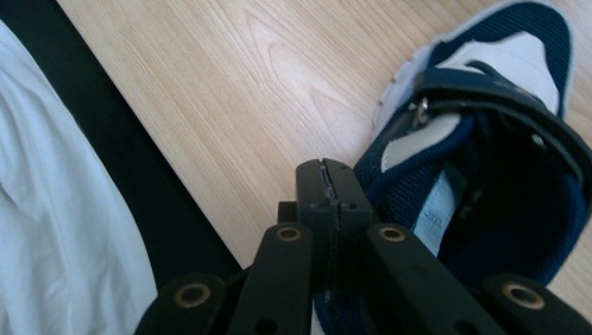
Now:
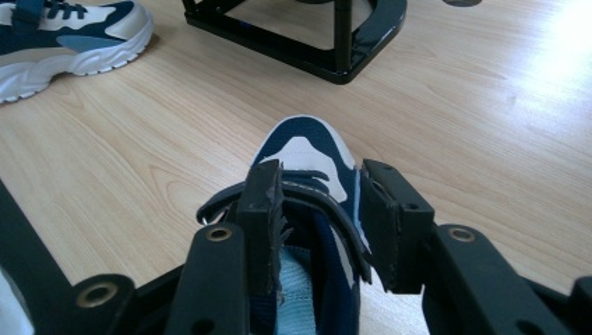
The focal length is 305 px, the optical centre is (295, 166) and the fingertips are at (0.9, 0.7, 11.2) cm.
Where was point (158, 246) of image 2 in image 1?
[259, 126]
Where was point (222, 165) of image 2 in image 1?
[344, 37]
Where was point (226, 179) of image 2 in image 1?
[348, 59]
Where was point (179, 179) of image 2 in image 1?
[285, 42]
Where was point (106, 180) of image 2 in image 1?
[188, 19]
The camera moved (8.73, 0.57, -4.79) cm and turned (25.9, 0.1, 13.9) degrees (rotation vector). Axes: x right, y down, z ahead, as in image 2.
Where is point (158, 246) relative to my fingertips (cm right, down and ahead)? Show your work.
Same point in image 1: (259, 126)
Lens distortion: small
With the camera's turn undone = (259, 126) rotated by (-25.9, -0.1, -13.9) degrees = (265, 277)
Shift in x = 265 - 158 = 107 px
Pixels from centre = 265 - 295 = -30 px
Depth = (focal length * move right - pixels from centre * move ahead) / shift = (305 * 8.73 - (-30) * (-4.79)) / 107 = (2662.65 - 143.7) / 107 = 2518.95 / 107 = 23.5 cm
Right of the camera = (x - centre x) * depth / focal length = (158 - 295) * 23.5 / 305 = -10.6 cm
Down from the camera = (y - centre y) * depth / focal length = (246 - 166) * 23.5 / 305 = 6.2 cm
Offset = (right, down, depth) - fingertips = (-10.6, 6.2, 23.5) - (0.9, 0.7, 11.2) = (-11.5, 5.5, 12.3) cm
Between the fingers? no
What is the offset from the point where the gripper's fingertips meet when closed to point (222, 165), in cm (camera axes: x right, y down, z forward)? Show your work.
Same point in image 1: (344, 37)
Lens distortion: small
With the camera's turn undone = (344, 37) rotated by (-25.9, -0.1, -13.9) degrees = (326, 174)
Shift in x = 326 - 222 = 104 px
Pixels from centre = 326 - 295 = 31 px
Depth = (focal length * move right - pixels from centre * move ahead) / shift = (305 * 8.73 - 31 * (-4.79)) / 104 = (2662.65 - (-148.49)) / 104 = 2811.14 / 104 = 27.0 cm
Right of the camera = (x - centre x) * depth / focal length = (222 - 295) * 27.0 / 305 = -6.5 cm
Down from the camera = (y - centre y) * depth / focal length = (165 - 166) * 27.0 / 305 = -0.1 cm
Offset = (right, down, depth) - fingertips = (-6.5, -0.1, 27.0) - (0.9, 0.7, 11.2) = (-7.4, -0.8, 15.8) cm
Between the fingers? no
